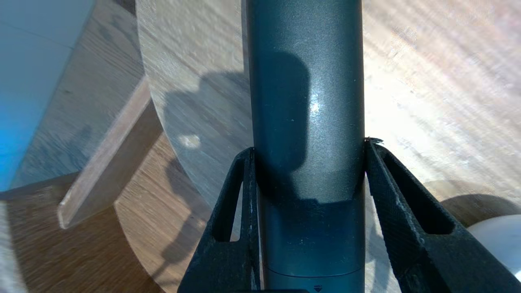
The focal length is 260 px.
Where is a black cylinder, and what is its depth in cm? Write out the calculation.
Location: (304, 31)
Edge pixels: (254, 147), (363, 144)
Size in the image = sqrt((363 - 254)^2 + (147 - 144)^2) = 109 px
True size ≈ 4.5 cm
Depth = focal length * true size / size in the image = 260 * 4.5 / 109 = 10.7 cm
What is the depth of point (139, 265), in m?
0.277
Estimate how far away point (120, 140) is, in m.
0.202
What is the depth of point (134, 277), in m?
0.266
